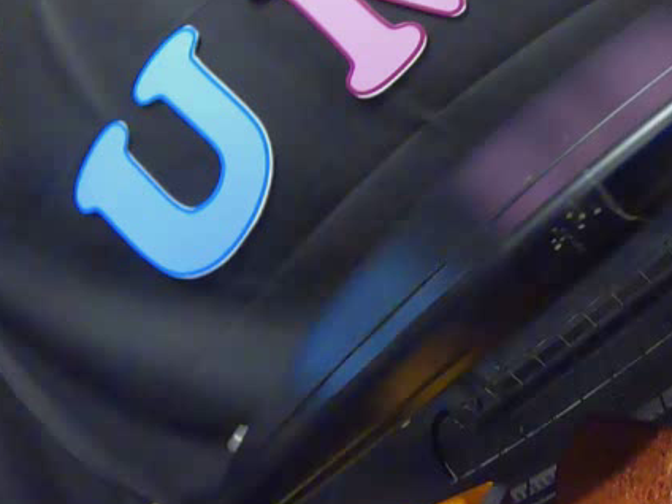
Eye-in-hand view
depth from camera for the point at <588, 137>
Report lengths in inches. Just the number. 3.5
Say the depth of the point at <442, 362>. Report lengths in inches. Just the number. 3.9
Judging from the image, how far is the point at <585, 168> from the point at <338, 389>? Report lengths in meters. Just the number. 0.076
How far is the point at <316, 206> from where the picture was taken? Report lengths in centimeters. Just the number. 68.8
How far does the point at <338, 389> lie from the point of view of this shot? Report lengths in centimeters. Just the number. 11.6
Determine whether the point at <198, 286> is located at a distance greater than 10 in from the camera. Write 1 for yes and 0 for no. 1
